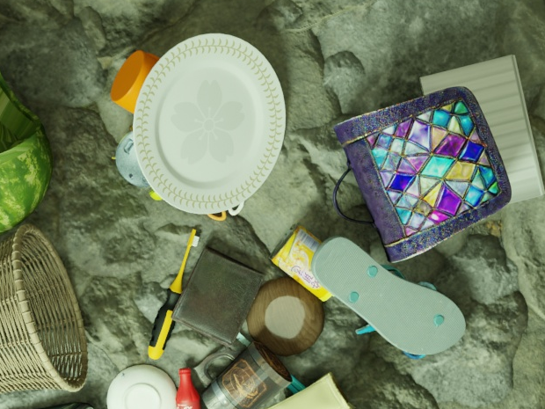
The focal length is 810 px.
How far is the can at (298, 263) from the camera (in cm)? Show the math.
Edges: (275, 253), (331, 297)
Physical size parallel to the image plane ≈ 10.1 cm
Apparent size = √((331 - 275)² + (297 - 253)²) = 71 px
Distance from the camera = focal length × physical size / apparent size = 810 × 10.1 / 71 = 115.2 cm
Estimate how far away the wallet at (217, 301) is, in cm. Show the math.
Edges: (234, 259), (199, 333)
Physical size parallel to the image plane ≈ 11.6 cm
Apparent size = √((234 - 199)² + (333 - 259)²) = 82 px
Distance from the camera = focal length × physical size / apparent size = 810 × 11.6 / 82 = 114.6 cm
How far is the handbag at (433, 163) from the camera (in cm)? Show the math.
Edges: (394, 105), (450, 237)
Physical size parallel to the image plane ≈ 20.0 cm
Apparent size = √((450 - 394)² + (237 - 105)²) = 143 px
Distance from the camera = focal length × physical size / apparent size = 810 × 20.0 / 143 = 113.3 cm
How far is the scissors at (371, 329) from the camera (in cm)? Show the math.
Edges: (422, 281), (409, 358)
Physical size parallel to the image plane ≈ 11.6 cm
Apparent size = √((422 - 409)² + (358 - 281)²) = 78 px
Distance from the camera = focal length × physical size / apparent size = 810 × 11.6 / 78 = 120.5 cm
